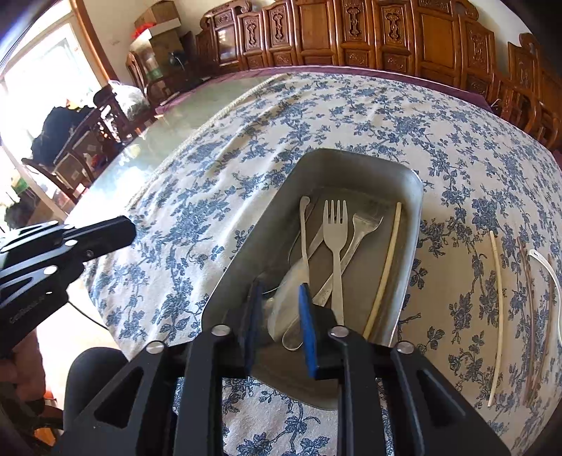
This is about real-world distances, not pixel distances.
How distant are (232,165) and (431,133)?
34.7cm

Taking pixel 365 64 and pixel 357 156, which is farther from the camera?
pixel 365 64

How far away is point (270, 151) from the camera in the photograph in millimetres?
316

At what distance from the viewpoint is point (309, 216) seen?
0.752 ft

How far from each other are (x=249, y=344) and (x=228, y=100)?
62.7 cm

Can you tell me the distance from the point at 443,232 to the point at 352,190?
0.380 ft

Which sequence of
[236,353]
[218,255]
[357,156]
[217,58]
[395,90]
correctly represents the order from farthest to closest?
[217,58] → [395,90] → [218,255] → [357,156] → [236,353]

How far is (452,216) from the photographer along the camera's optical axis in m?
0.19

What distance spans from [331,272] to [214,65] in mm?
1873

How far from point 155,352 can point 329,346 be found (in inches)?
2.57

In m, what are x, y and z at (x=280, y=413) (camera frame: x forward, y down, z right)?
(0.132, 0.143, 0.001)

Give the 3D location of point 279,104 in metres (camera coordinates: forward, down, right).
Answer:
(0.405, -0.286, 0.000)

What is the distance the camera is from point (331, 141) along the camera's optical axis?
11.83 inches

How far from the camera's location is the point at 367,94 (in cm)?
38.3

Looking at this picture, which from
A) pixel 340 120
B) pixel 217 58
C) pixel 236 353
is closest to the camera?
pixel 236 353

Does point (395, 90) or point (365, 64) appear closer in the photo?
point (395, 90)

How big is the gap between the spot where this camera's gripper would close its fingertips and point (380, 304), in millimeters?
92

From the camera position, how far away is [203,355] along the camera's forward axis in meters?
0.06

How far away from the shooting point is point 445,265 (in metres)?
0.17

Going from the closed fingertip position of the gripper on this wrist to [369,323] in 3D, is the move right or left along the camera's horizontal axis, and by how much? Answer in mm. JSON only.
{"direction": "right", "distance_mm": 72}

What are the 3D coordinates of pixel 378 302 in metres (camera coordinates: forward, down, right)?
(0.162, 0.055, 0.083)

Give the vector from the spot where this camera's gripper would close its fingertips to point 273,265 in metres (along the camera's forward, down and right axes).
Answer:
(0.073, -0.010, -0.007)

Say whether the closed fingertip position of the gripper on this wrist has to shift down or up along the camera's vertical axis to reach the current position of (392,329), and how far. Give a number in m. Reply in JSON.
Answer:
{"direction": "down", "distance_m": 0.019}

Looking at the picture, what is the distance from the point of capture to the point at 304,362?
15.3 centimetres

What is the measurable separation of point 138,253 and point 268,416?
0.864 feet

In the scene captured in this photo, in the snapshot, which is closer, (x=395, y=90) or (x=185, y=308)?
(x=185, y=308)

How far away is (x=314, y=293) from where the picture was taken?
7.23 inches
